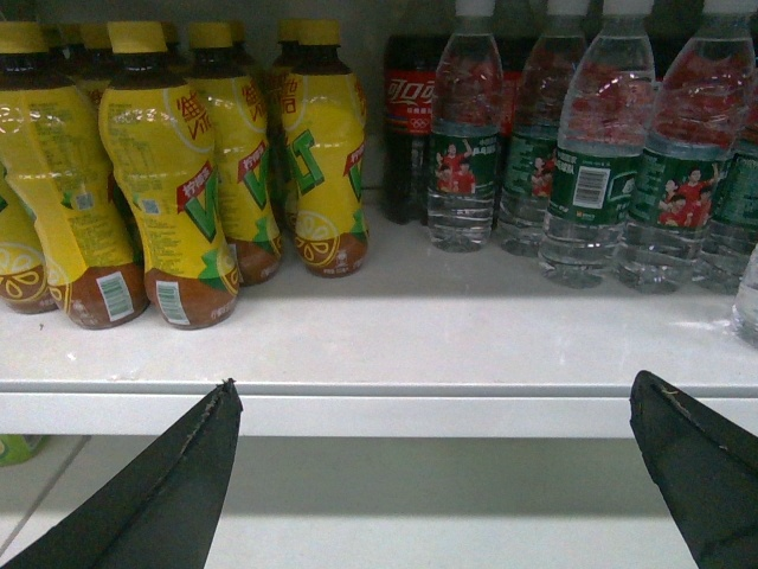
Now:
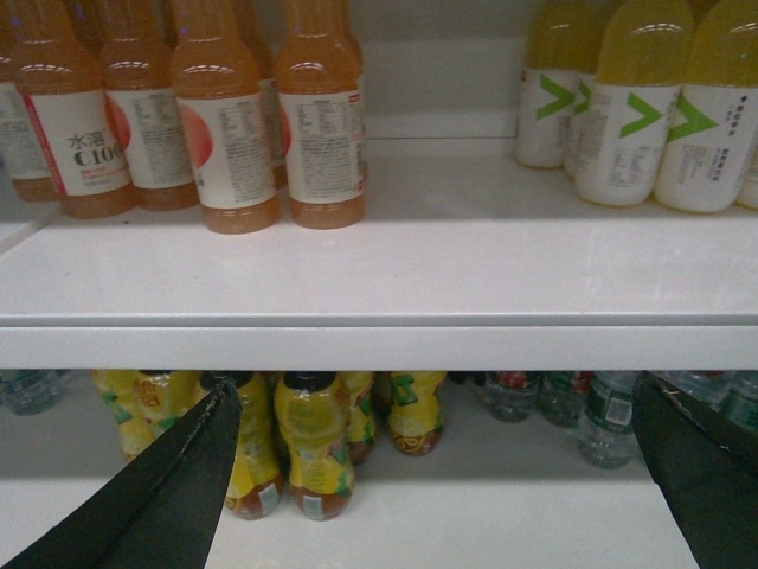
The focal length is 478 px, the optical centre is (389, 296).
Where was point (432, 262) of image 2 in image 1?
out of view
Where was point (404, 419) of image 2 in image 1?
[310, 214]
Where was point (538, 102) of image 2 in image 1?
out of view
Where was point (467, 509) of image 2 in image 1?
[388, 321]
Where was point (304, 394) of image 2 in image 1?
[129, 89]
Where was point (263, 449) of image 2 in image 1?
[97, 212]
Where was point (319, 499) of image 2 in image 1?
[175, 285]
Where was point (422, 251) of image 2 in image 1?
out of view
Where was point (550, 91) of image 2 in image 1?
out of view
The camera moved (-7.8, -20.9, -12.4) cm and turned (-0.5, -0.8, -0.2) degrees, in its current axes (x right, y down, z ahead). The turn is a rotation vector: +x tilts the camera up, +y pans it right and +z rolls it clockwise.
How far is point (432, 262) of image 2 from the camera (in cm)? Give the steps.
Match in image 1: out of view, so can't triangulate
Depth by eye: about 34.2 cm
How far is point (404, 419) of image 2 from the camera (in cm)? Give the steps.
Match in image 1: (310, 214)
Lens distortion: small
With the camera's turn undone = (310, 214) rotated by (0.5, 0.8, 0.2) degrees = (317, 210)
Parallax in y = 210 - 419 = -209 px
Pixels from centre = 210 - 296 = -86 px
Depth = (focal length * move down - pixels from centre * move ahead) / parallax = (478 * (-20.9) - (-86) * (-12.4)) / (-209) = (-9990.2 - 1066.4) / (-209) = -11056.6 / (-209) = 52.9 cm
